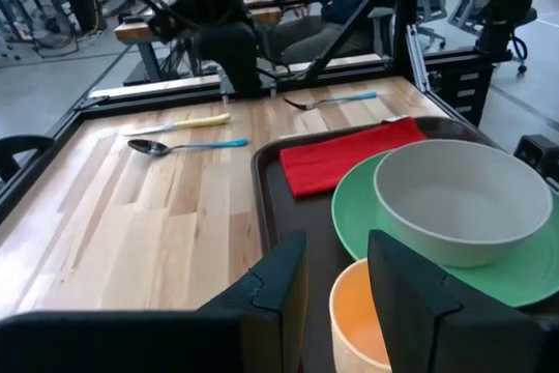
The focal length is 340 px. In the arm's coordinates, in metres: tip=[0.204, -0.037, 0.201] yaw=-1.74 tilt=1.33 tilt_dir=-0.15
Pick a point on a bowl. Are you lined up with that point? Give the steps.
Bowl: at (465, 197)
Where the gripper would land, going straight down: below the image
Offset right in the image ≈ 0.163 m
Offset up in the image ≈ 0.257 m
Image right, in the arm's axes = (cos(yaw), sin(yaw)) = (cos(-1.74), sin(-1.74)) = (-0.168, -0.986)
Image up, in the arm's axes = (-sin(yaw), cos(yaw)) = (0.986, -0.168)
Move = offset right × image right + offset up × image up = 0.163 × (-0.168, -0.986) + 0.257 × (0.986, -0.168) = (0.226, -0.204) m
Goal = tip + move = (0.204, -0.037) + (0.226, -0.204) = (0.430, -0.241) m
Length of the move = √(0.226² + (-0.204)²) = 0.304 m
Lined up (within 0.02 m)? 0.304 ≥ 0.02, so no
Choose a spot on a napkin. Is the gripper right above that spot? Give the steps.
Napkin: at (317, 164)
Where the gripper would land, going straight down: below the image
Offset right in the image ≈ -0.019 m
Offset up in the image ≈ 0.368 m
Image right, in the arm's axes = (cos(yaw), sin(yaw)) = (cos(-1.74), sin(-1.74)) = (-0.168, -0.986)
Image up, in the arm's axes = (-sin(yaw), cos(yaw)) = (0.986, -0.168)
Move = offset right × image right + offset up × image up = -0.019 × (-0.168, -0.986) + 0.368 × (0.986, -0.168) = (0.366, -0.043) m
Goal = tip + move = (0.204, -0.037) + (0.366, -0.043) = (0.570, -0.080) m
Length of the move = √(0.366² + (-0.043)²) = 0.369 m
Lined up (within 0.02 m)? 0.369 ≥ 0.02, so no
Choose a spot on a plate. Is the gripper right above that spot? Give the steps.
Plate: at (524, 278)
Where the gripper would land, going straight down: below the image
Offset right in the image ≈ 0.177 m
Offset up in the image ≈ 0.138 m
Image right, in the arm's axes = (cos(yaw), sin(yaw)) = (cos(-1.74), sin(-1.74)) = (-0.168, -0.986)
Image up, in the arm's axes = (-sin(yaw), cos(yaw)) = (0.986, -0.168)
Move = offset right × image right + offset up × image up = 0.177 × (-0.168, -0.986) + 0.138 × (0.986, -0.168) = (0.106, -0.198) m
Goal = tip + move = (0.204, -0.037) + (0.106, -0.198) = (0.310, -0.235) m
Length of the move = √(0.106² + (-0.198)²) = 0.225 m
Lined up (within 0.02 m)? 0.225 ≥ 0.02, so no
